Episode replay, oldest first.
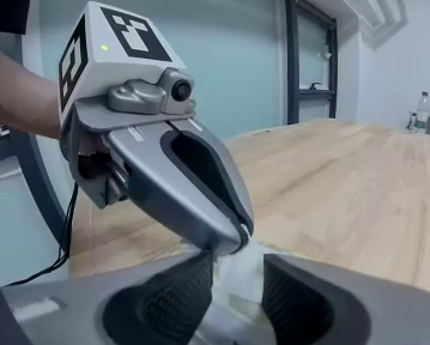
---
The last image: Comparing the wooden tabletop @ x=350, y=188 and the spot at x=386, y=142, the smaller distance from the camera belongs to the wooden tabletop @ x=350, y=188.
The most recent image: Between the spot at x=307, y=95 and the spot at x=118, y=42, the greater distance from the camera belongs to the spot at x=307, y=95.
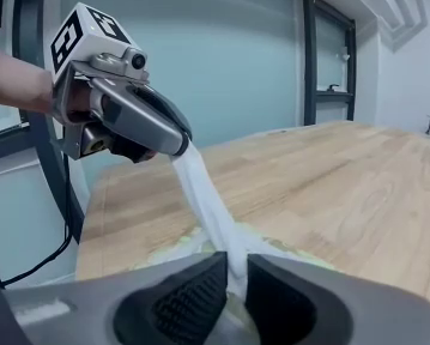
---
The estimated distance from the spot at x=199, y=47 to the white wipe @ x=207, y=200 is 39.6 in.
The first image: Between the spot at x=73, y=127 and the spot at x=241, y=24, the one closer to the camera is the spot at x=73, y=127.
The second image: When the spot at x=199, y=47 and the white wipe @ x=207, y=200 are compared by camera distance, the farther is the spot at x=199, y=47.
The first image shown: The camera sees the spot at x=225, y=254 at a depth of 4.4 in.
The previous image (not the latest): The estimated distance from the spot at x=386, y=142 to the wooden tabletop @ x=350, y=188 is 18.6 in.
